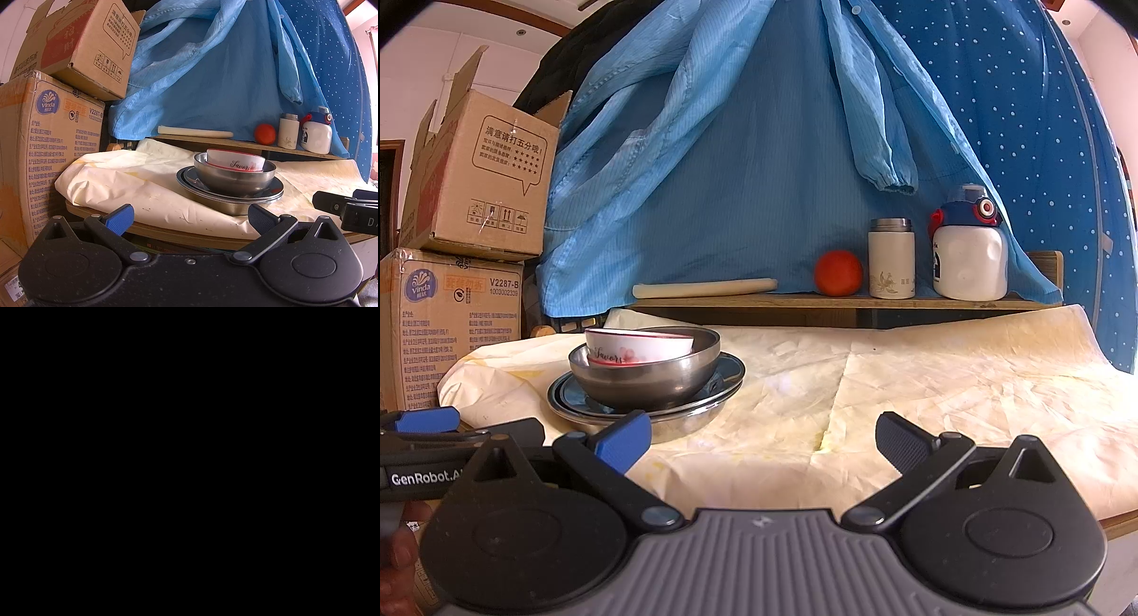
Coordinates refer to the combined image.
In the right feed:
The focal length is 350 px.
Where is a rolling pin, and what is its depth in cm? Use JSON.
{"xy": [706, 286], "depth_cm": 53.7}
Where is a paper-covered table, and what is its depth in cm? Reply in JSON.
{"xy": [925, 379], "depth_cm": 31.8}
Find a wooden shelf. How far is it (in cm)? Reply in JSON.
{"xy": [844, 300], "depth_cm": 46.5}
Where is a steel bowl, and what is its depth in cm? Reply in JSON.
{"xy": [650, 374], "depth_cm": 22.6}
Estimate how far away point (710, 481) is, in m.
0.157
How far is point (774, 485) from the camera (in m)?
0.155
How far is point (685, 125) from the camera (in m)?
0.432
